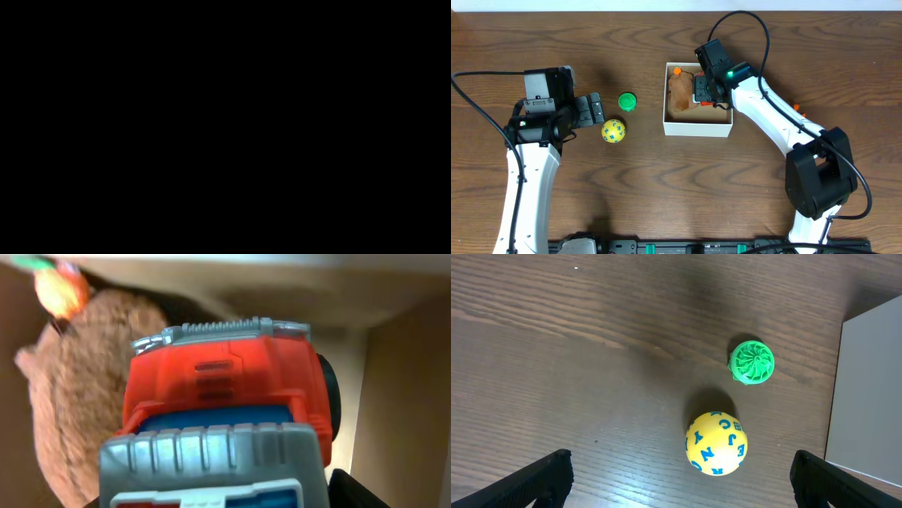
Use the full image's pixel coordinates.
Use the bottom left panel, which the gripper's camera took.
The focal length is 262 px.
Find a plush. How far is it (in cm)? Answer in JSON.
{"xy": [72, 435], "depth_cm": 10.0}
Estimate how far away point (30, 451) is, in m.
0.13
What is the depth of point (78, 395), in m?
0.10
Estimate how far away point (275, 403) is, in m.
0.07
